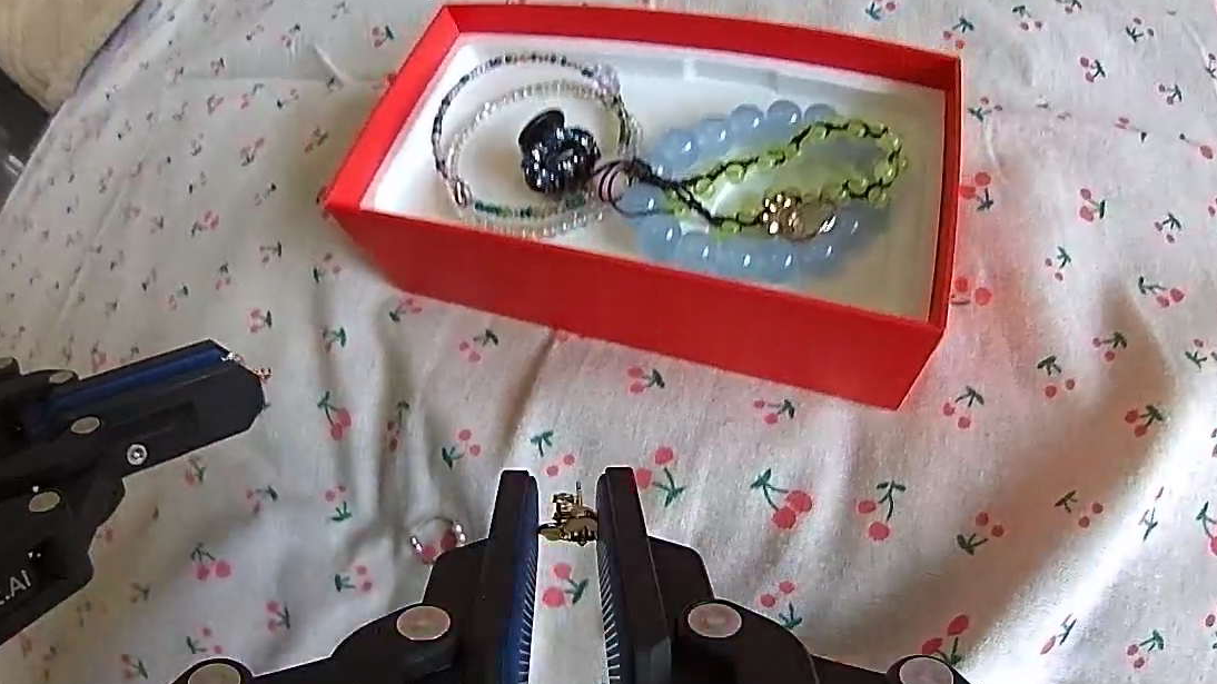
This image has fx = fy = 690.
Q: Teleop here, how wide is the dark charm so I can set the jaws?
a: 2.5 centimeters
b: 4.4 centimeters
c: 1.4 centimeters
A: a
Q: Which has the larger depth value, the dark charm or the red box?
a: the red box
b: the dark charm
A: b
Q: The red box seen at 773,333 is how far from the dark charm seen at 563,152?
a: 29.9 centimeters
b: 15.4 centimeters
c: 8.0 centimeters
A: c
